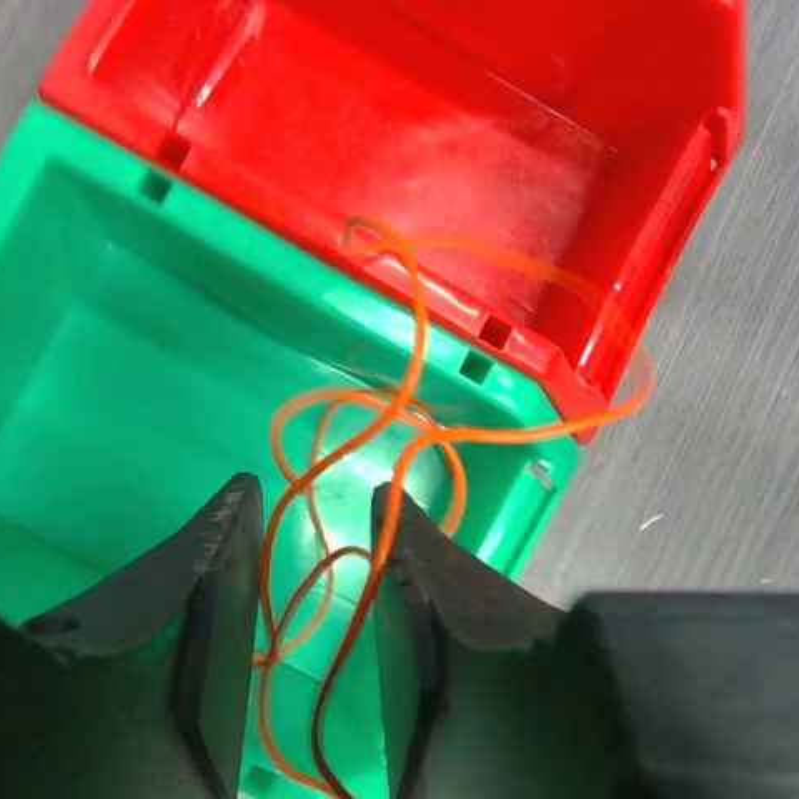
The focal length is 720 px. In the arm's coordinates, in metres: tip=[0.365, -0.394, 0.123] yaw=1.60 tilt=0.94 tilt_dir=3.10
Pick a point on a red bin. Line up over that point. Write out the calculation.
Red bin: pixel (518, 124)
Where the gripper would land: (289, 474)
Error right in the picture ≈ 0.082 m
Error up in the picture ≈ 0.125 m
Picture right, in the arm's axes = (cos(yaw), sin(yaw)) = (cos(1.60), sin(1.60)) = (-0.029, 1.000)
Picture up, in the arm's axes = (-sin(yaw), cos(yaw)) = (-1.000, -0.029)
Move = error right × picture right + error up × picture up = 0.082 × (-0.029, 1.000) + 0.125 × (-1.000, -0.029) = (-0.127, 0.078) m
New position = tip + move = (0.365, -0.394) + (-0.127, 0.078) = (0.238, -0.316) m
Distance to move = √((-0.127)² + 0.078²) = 0.149 m
Lined up already (within 0.02 m)? 0.149 ≥ 0.02, so no
